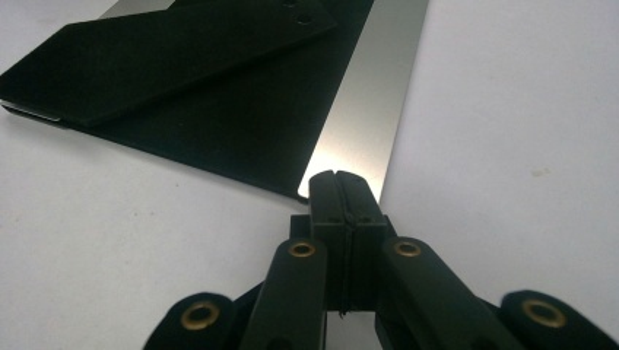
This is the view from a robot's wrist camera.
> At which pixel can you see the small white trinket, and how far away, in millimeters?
I don't see the small white trinket anywhere in the frame.
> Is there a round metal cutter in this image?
no
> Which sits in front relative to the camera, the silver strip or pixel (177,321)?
pixel (177,321)
